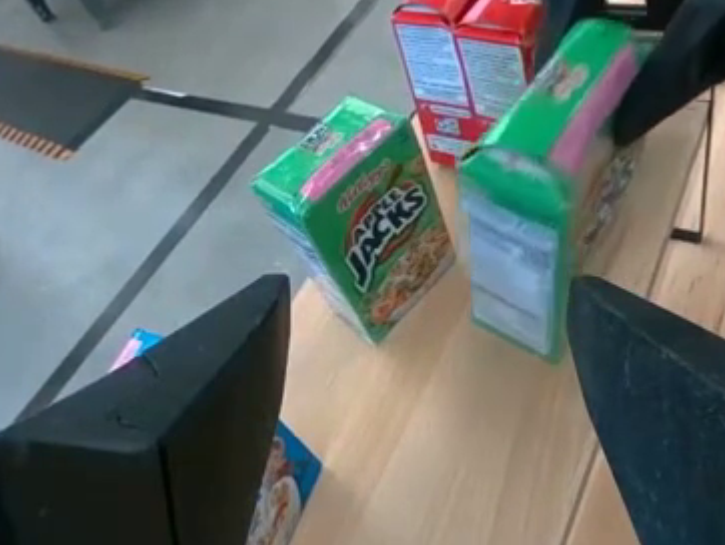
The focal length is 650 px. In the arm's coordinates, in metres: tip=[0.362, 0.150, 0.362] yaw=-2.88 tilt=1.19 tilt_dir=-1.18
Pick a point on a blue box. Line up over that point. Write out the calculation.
Blue box: pixel (291, 471)
Where the gripper would land: below the image
Gap right in the image ~ -0.118 m
Gap up in the image ~ 0.068 m
Image right, in the arm's axes = (cos(yaw), sin(yaw)) = (cos(-2.88), sin(-2.88)) = (-0.966, -0.259)
Image up, in the arm's axes = (-sin(yaw), cos(yaw)) = (0.259, -0.966)
Move = gap right * image right + gap up * image up = -0.118 * (-0.966, -0.259) + 0.068 * (0.259, -0.966) = (0.132, -0.035) m
New position = tip + move = (0.362, 0.150) + (0.132, -0.035) = (0.494, 0.115) m
Length of the move = sqrt(0.132**2 + (-0.035)**2) = 0.137 m
Lined up to begin with (within 0.02 m)? 0.137 >= 0.02, so no
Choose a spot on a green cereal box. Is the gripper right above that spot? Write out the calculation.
Green cereal box: pixel (345, 191)
Where the gripper would land: below the image
Gap right in the image ~ -0.061 m
Gap up in the image ~ 0.153 m
Image right, in the arm's axes = (cos(yaw), sin(yaw)) = (cos(-2.88), sin(-2.88)) = (-0.966, -0.259)
Image up, in the arm's axes = (-sin(yaw), cos(yaw)) = (0.259, -0.966)
Move = gap right * image right + gap up * image up = -0.061 * (-0.966, -0.259) + 0.153 * (0.259, -0.966) = (0.099, -0.132) m
New position = tip + move = (0.362, 0.150) + (0.099, -0.132) = (0.461, 0.018) m
Length of the move = sqrt(0.099**2 + (-0.132)**2) = 0.165 m
Lined up (within 0.02 m)? 0.165 >= 0.02, so no
